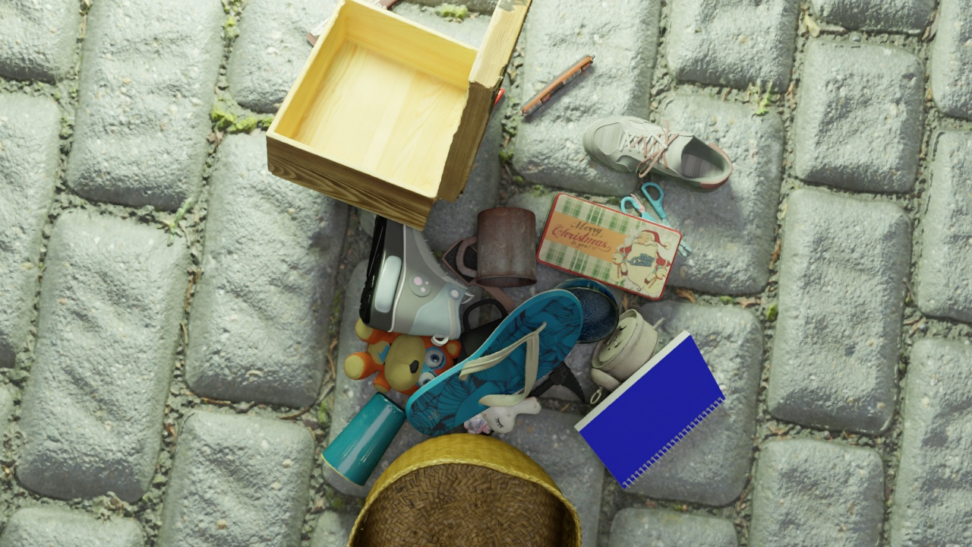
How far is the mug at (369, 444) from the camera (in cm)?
102.2
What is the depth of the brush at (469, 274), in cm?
106.9
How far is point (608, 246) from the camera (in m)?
1.04
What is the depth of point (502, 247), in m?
0.99
